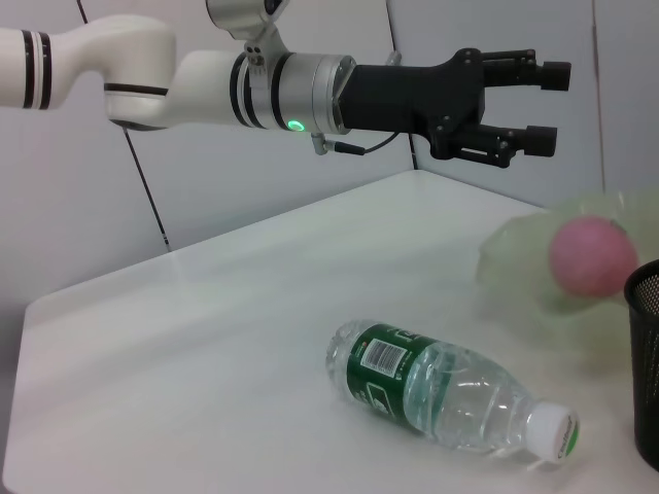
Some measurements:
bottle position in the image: <443, 396>
